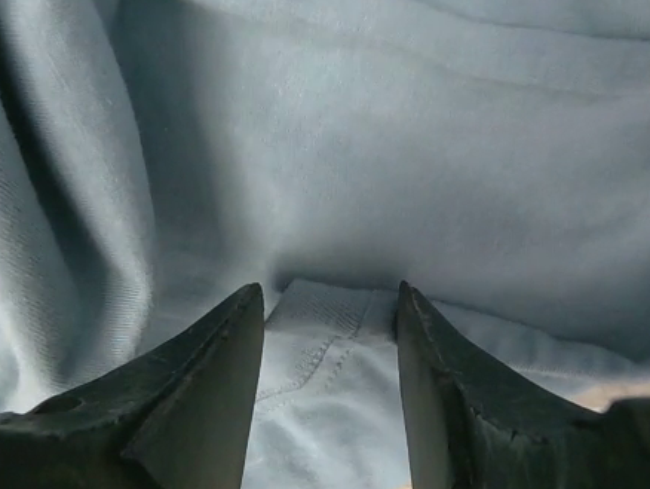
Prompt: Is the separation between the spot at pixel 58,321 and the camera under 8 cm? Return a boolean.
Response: False

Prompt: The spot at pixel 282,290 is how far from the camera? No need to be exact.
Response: 16 cm.

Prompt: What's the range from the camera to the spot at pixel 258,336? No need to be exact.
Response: 15 cm.

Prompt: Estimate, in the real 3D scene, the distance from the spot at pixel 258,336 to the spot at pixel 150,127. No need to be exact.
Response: 6 cm.

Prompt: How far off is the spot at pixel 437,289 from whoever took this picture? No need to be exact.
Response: 15 cm.

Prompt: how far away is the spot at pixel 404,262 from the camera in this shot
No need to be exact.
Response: 15 cm.

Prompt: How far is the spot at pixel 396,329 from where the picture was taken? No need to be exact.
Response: 15 cm.

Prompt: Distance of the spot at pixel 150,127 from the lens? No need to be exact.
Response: 14 cm.

